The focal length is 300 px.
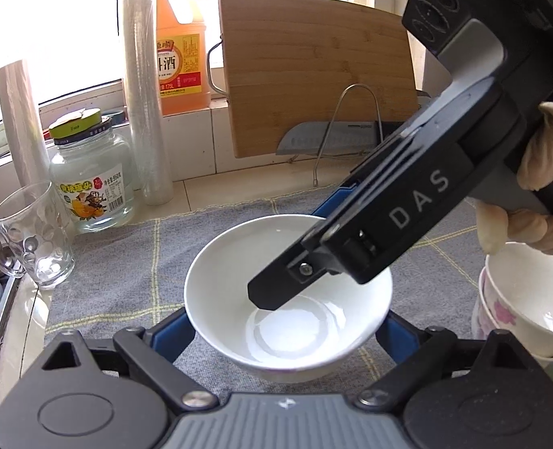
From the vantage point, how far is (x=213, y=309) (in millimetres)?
155

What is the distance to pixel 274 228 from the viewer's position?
0.198m

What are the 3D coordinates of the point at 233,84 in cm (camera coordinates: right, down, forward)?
(-5.7, -18.4, 36.1)

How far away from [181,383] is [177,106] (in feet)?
1.393

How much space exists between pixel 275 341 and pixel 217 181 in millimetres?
334

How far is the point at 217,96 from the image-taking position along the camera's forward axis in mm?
469

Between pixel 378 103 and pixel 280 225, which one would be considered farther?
pixel 378 103

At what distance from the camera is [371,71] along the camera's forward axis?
437 mm

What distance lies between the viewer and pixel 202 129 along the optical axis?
436mm

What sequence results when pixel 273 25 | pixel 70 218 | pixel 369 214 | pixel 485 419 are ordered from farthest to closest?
pixel 273 25 > pixel 70 218 > pixel 369 214 > pixel 485 419

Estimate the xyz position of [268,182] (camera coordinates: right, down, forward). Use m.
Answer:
(-0.012, -0.063, 0.448)

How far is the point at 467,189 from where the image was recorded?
69mm

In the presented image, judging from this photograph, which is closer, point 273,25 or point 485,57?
point 485,57

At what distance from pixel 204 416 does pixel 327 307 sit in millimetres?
133

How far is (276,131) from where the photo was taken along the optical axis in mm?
397

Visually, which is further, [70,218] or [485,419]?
[70,218]

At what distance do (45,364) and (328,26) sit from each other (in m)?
0.501

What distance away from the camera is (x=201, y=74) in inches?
15.76

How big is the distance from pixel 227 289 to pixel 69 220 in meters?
0.296

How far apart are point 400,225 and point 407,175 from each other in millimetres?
14

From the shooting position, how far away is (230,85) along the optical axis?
0.361 metres

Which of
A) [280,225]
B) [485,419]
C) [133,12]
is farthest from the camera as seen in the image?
[133,12]

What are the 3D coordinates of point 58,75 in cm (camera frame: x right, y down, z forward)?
(-41.5, -28.7, 40.6)
